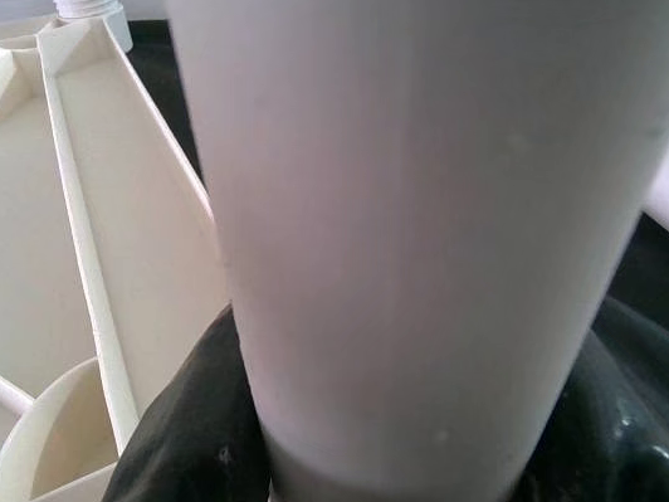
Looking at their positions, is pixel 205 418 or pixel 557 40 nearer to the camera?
pixel 557 40

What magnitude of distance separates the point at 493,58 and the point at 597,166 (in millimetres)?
15

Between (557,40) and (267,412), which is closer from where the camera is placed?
(557,40)

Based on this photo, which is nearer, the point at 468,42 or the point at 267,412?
the point at 468,42

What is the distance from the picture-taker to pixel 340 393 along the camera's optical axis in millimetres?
53

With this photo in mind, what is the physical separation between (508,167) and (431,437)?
0.029m

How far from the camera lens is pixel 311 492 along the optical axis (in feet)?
0.206

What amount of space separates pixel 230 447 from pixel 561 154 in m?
0.046

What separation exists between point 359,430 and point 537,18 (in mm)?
42

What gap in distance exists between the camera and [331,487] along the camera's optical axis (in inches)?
2.37

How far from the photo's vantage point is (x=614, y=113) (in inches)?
1.68

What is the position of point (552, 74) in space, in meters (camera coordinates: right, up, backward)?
(0.017, 0.014, -0.040)

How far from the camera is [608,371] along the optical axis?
6.0cm

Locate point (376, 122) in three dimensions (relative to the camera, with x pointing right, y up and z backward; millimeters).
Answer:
(4, 11, -44)

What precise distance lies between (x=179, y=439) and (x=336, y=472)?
18mm

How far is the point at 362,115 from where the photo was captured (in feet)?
0.143

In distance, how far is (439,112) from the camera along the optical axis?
0.138 ft

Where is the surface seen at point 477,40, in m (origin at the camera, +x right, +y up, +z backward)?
(0.011, 0.016, -0.039)

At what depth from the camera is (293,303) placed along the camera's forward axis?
52mm

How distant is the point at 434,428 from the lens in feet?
0.174
